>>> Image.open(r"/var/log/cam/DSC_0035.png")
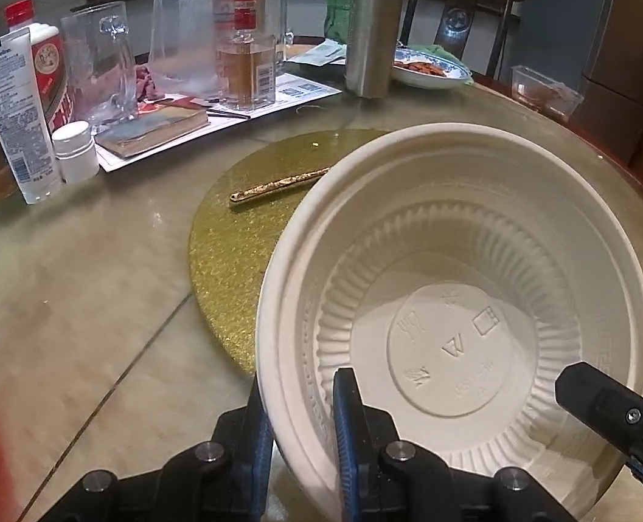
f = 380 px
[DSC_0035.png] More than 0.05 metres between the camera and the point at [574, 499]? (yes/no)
yes
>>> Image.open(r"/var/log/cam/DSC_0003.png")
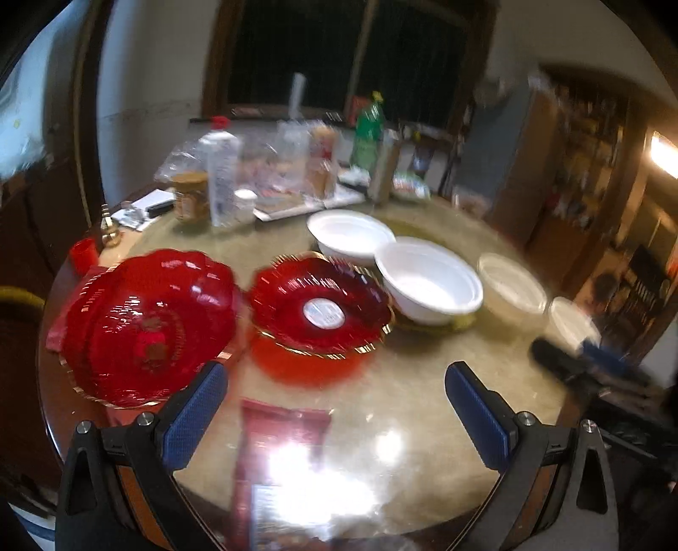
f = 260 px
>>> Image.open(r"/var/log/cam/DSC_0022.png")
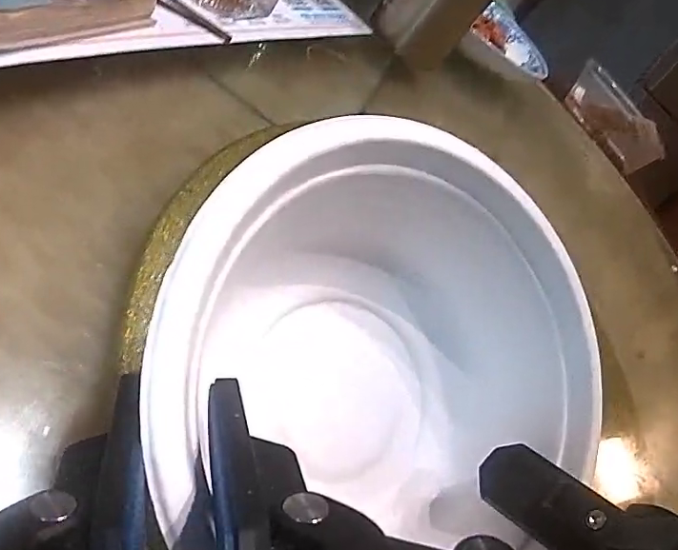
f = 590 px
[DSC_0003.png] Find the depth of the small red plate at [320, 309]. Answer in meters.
0.298 metres
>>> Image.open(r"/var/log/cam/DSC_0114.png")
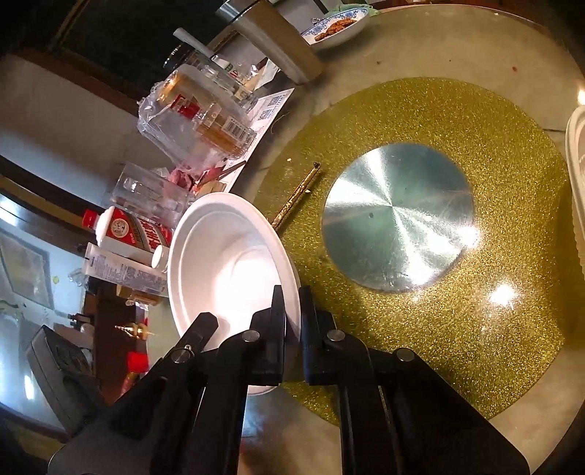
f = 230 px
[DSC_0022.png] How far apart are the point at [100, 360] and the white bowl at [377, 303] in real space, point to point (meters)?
0.090 metres
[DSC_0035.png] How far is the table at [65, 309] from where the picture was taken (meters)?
0.221 metres
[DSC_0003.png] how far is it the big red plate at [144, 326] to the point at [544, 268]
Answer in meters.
2.345 metres
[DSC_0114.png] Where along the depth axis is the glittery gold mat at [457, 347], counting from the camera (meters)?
0.093 metres
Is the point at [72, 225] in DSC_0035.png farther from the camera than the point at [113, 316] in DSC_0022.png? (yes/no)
yes
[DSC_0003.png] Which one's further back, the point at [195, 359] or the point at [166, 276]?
the point at [166, 276]
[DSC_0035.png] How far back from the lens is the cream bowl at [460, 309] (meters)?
0.145 metres
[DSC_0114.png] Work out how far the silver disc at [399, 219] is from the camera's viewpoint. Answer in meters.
0.140 metres
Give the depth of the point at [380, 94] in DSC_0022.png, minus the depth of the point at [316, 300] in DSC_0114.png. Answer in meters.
0.223 metres
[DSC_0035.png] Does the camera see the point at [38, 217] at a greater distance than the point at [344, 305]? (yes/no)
yes
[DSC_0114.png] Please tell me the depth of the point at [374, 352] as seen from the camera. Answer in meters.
0.072 metres
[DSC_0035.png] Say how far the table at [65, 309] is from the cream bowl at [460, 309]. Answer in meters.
0.252 metres
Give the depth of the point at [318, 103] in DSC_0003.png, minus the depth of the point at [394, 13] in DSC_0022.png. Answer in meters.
0.980 metres
